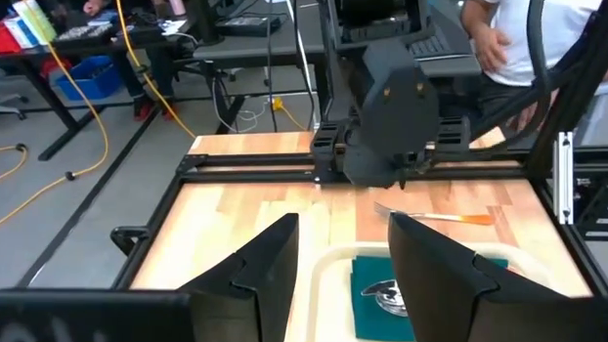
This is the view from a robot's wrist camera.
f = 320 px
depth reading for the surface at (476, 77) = 790 mm
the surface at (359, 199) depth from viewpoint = 617 mm
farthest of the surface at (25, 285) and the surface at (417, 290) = the surface at (25, 285)
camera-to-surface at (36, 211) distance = 1949 mm
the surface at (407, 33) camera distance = 269 mm
